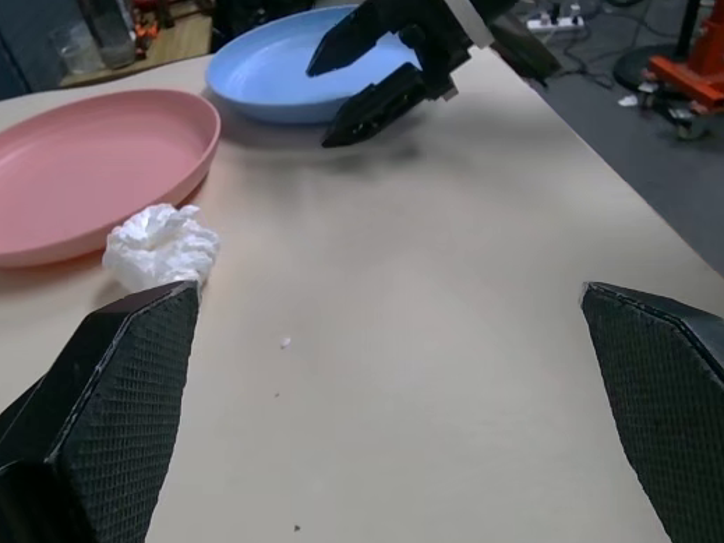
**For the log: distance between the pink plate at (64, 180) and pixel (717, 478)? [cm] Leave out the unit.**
40

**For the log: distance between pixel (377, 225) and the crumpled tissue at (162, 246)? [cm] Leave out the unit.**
11

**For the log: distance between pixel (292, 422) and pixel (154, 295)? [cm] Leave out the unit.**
14

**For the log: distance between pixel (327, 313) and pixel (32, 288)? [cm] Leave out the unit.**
17

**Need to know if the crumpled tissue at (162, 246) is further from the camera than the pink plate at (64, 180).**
no

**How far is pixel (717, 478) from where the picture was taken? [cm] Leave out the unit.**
7

